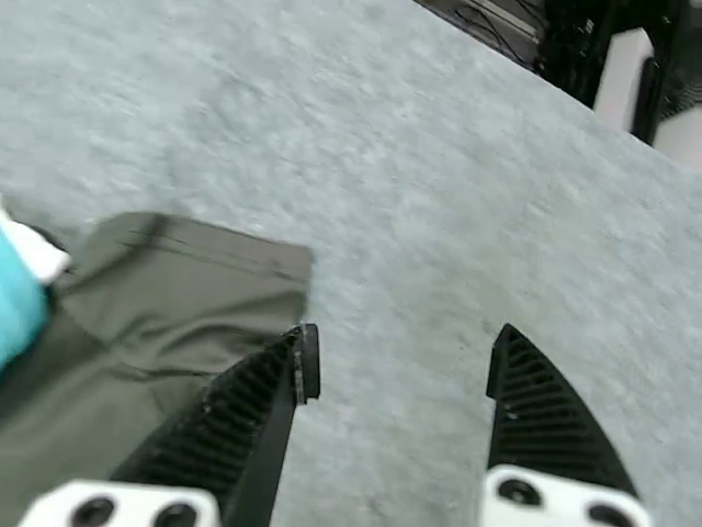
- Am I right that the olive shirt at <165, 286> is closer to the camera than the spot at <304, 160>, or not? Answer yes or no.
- yes
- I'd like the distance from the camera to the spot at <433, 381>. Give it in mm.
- From the viewpoint of this photo, the spot at <433, 381> is 275 millimetres away.
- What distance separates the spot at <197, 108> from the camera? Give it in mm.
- Seen from the camera, the spot at <197, 108> lies at a depth of 272 millimetres.
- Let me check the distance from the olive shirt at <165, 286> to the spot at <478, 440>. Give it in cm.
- From the olive shirt at <165, 286> to the spot at <478, 440> it is 18.3 centimetres.
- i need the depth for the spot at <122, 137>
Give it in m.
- The camera sees the spot at <122, 137> at a depth of 0.261 metres.
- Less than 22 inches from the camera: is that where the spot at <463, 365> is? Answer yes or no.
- yes
